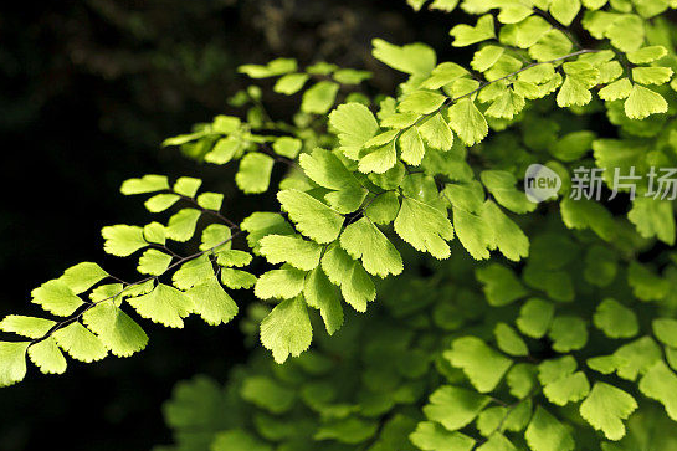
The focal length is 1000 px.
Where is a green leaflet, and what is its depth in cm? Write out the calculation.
Location: (478, 362)
Opposite edges: (452, 343), (502, 378)
Apparent size = sqrt((502 - 452)**2 + (378 - 343)**2) = 61 px
Physical size ~ 1.4 cm
Depth = focal length * physical size / apparent size = 1000 * 1.4 / 61 = 23.0 cm
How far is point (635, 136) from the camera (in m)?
0.235
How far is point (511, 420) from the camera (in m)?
0.223
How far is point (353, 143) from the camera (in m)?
0.202
